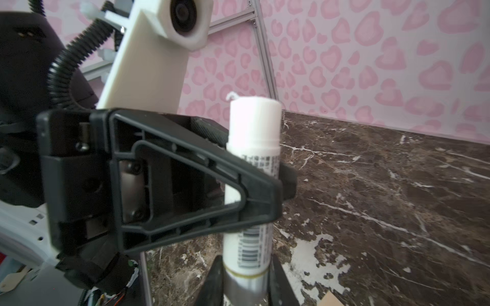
With respect to the marble near 381,231, does a leftward slide of the gripper in the camera image move it toward it or away from it? Answer: Away from it
To set a cup at the far right of the pair in the image, next to which object should it go, the marble near 381,231 or the barcoded glue stick near 254,136? Answer: The marble
If depth is the z coordinate along the optical axis, pointing away from the lens, is the depth of the barcoded glue stick near 254,136 lower than that of the marble near 381,231? Answer: Yes
